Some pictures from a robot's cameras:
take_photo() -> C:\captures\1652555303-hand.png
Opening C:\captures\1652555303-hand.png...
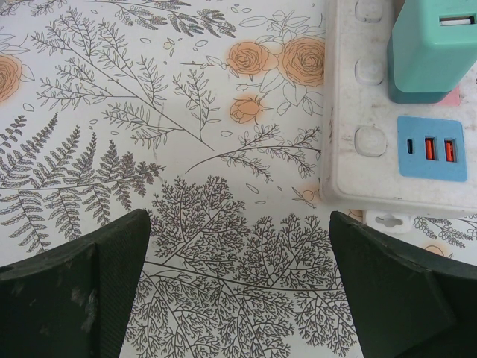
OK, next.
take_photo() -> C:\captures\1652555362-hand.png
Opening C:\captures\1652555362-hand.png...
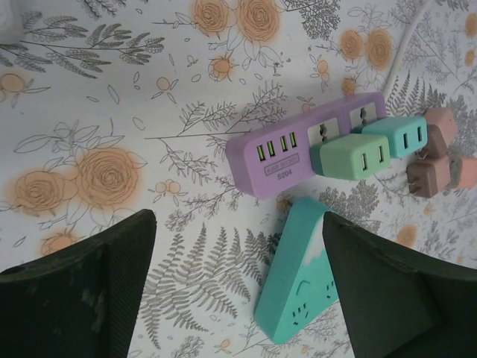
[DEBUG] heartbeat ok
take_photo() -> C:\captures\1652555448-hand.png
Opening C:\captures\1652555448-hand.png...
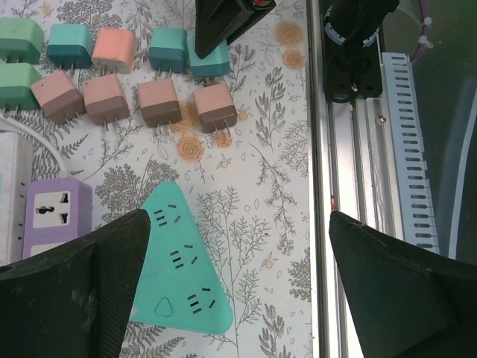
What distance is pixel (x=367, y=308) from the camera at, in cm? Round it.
approximately 10 cm
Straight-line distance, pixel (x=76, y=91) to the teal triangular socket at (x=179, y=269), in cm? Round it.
approximately 22 cm
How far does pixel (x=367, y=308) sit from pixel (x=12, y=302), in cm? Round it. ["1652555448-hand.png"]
approximately 10 cm
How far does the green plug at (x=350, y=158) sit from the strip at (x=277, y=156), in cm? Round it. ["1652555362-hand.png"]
approximately 5 cm
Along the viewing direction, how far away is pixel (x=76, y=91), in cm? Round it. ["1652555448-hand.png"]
approximately 32 cm
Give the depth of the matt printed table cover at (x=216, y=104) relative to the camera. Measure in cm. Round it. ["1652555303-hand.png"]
approximately 19 cm
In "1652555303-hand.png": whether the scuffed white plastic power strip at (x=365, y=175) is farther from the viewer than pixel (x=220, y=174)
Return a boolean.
false
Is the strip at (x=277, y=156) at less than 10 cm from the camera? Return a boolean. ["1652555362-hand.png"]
false
